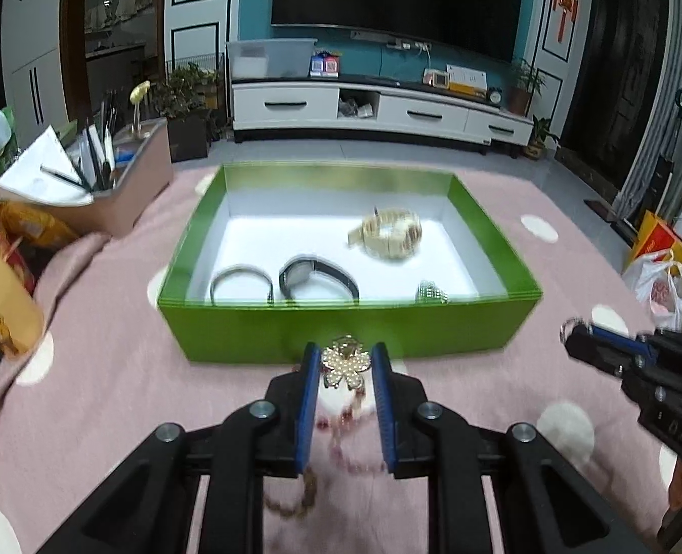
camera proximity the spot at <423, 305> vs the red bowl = Not in this picture.
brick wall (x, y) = No brick wall visible.
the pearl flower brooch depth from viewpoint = 13.4 centimeters.
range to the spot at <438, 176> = 34.6 centimeters.
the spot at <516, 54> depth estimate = 160.8 centimeters.
